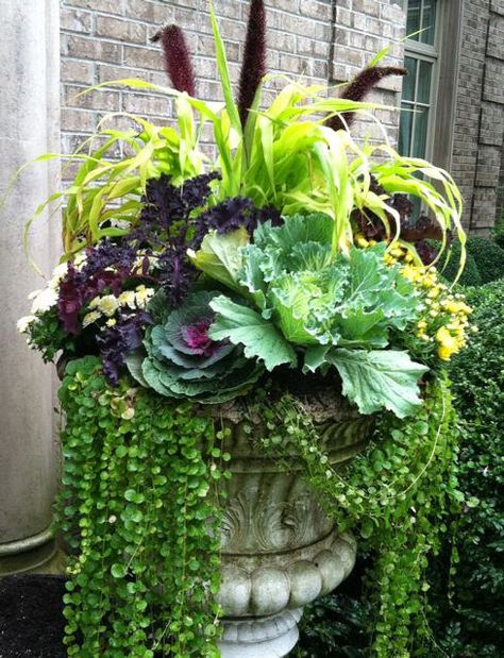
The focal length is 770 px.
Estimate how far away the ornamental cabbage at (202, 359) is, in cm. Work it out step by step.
Endpoints: (126, 366), (213, 311)
Actual size ~ 21.5 cm
Size in pixels = sqrt((213 - 126)**2 + (366 - 311)**2) = 103 px
Distance = focal length * actual size / size in pixels = 770 * 21.5 / 103 = 160.7 cm
